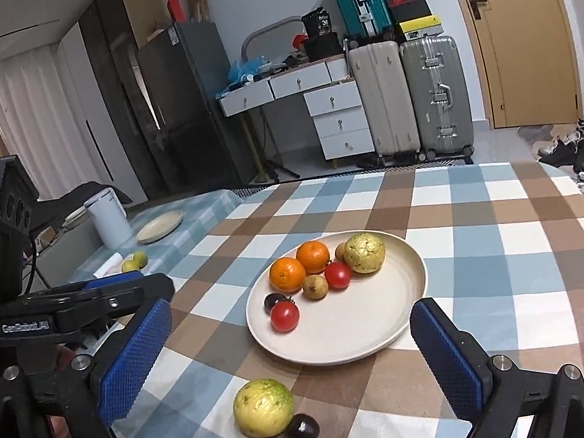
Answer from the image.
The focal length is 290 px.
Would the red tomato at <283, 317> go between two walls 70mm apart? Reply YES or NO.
YES
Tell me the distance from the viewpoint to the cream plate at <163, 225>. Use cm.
99
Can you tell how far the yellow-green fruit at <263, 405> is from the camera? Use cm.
18
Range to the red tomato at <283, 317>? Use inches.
11
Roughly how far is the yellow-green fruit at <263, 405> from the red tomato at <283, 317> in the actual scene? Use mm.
111
